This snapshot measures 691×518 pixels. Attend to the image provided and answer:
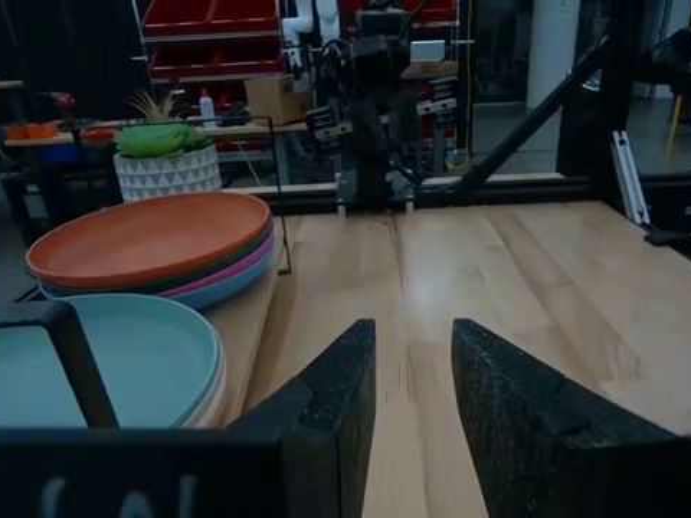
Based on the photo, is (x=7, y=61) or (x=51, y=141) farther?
(x=7, y=61)

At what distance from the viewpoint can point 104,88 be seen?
3944mm

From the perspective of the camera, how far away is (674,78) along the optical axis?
1.987 ft

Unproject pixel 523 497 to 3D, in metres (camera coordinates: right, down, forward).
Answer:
(0.026, 0.035, 0.066)

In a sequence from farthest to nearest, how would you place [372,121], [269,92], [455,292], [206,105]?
[206,105] → [269,92] → [372,121] → [455,292]

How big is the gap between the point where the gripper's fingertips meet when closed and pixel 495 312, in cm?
35.0

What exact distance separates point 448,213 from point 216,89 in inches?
129.62

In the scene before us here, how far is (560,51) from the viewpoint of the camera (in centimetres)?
416.7

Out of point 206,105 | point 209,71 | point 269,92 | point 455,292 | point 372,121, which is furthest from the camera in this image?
point 209,71

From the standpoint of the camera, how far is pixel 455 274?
51.5cm

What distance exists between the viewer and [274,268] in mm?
468

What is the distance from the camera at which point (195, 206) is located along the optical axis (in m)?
0.493

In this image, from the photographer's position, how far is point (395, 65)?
0.542 meters

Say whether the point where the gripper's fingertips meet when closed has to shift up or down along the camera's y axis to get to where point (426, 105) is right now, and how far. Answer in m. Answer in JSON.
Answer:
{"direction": "up", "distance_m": 0.204}

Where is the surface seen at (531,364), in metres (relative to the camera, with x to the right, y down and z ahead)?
(0.032, 0.018, 0.078)

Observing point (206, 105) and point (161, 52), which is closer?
point (206, 105)

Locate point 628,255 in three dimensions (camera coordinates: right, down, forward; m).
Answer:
(0.329, -0.004, 0.516)

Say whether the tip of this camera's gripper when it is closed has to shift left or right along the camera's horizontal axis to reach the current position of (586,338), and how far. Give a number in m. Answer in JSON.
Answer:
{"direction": "right", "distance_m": 0.188}

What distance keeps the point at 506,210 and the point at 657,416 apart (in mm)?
439

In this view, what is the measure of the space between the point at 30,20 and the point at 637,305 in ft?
15.564

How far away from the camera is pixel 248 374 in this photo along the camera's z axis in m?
0.325

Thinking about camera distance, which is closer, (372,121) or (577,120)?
(372,121)

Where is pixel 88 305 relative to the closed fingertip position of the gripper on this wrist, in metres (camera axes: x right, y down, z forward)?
(-0.195, 0.012, 0.225)

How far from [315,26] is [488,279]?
230.1 cm

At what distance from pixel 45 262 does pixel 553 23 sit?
4814 mm

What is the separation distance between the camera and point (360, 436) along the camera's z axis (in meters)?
0.077

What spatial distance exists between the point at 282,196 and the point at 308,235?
0.523 feet
